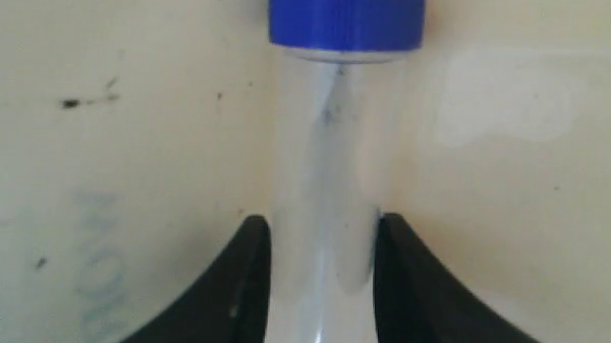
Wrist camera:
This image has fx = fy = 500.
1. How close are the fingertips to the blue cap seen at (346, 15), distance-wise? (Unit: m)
0.058 metres.
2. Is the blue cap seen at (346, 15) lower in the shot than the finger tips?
No.
